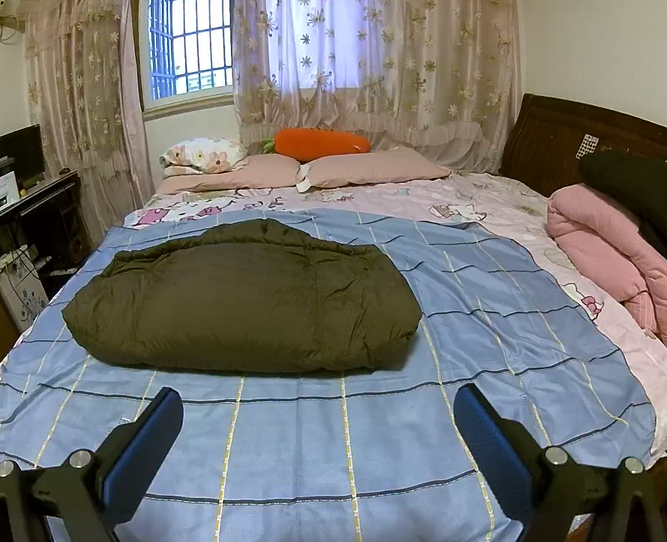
distance from camera to pixel x=366, y=528 - 26.5 centimetres.
distance camera to pixel x=265, y=113 - 154.6 centimetres.
closer one (pixel x=435, y=168, the pink cartoon sheet at x=499, y=201) - The pink cartoon sheet at x=499, y=201.
distance camera to pixel x=65, y=332 - 52.2 centimetres.
depth reading for pixel x=197, y=318 - 44.1 centimetres.
measured distance pixel x=265, y=113 to the pink cartoon sheet at x=499, y=201 - 122.6 centimetres.
